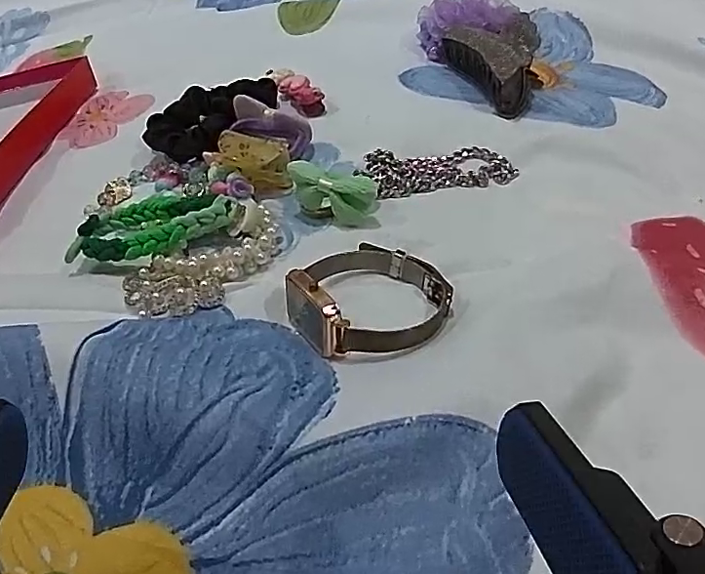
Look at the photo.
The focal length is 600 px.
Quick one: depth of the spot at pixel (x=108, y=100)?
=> 41.2 centimeters
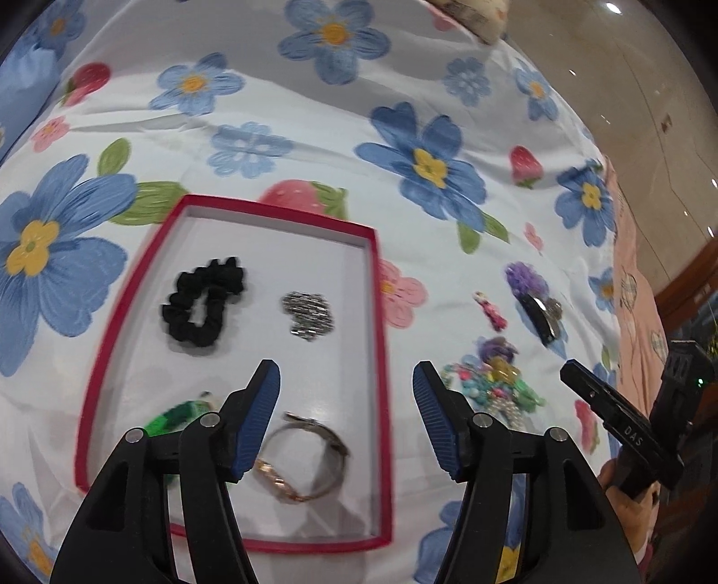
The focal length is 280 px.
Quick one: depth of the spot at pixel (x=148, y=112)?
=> 25.6 centimeters
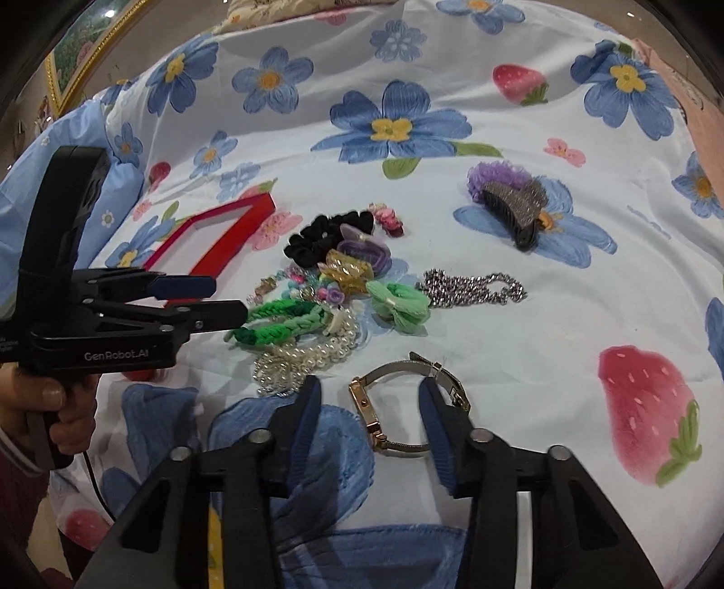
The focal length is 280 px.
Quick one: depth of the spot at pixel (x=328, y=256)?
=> 22.4 centimeters
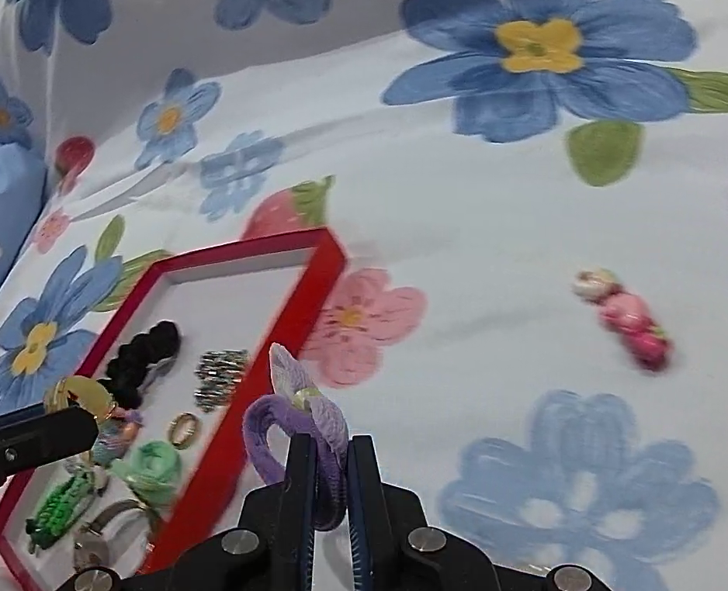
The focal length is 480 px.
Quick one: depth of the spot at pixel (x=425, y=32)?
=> 41.5 centimeters
